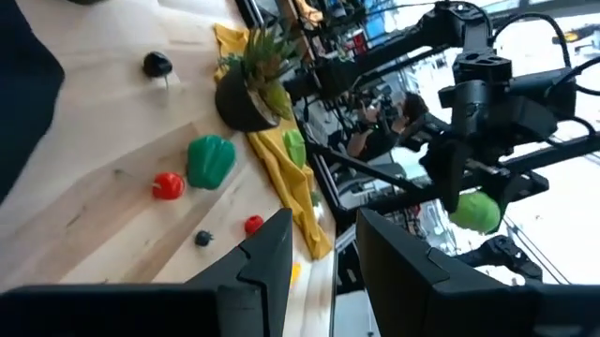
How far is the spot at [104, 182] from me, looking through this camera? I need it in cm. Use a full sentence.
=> The z-distance from the camera to the spot at [104, 182] is 21.4 centimetres.
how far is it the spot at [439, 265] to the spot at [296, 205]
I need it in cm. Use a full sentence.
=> The spot at [439, 265] and the spot at [296, 205] sit about 47.8 centimetres from each other.
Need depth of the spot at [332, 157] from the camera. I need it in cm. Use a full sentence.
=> The estimated depth of the spot at [332, 157] from the camera is 77.9 centimetres.
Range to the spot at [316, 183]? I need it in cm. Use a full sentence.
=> The scene depth at the spot at [316, 183] is 78.8 centimetres.
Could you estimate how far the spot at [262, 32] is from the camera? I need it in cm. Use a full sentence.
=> The camera is separated from the spot at [262, 32] by 38.8 centimetres.
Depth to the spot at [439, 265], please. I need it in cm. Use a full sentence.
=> The spot at [439, 265] is at a depth of 6.6 centimetres.
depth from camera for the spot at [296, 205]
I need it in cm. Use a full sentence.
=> The z-distance from the camera to the spot at [296, 205] is 54.0 centimetres.
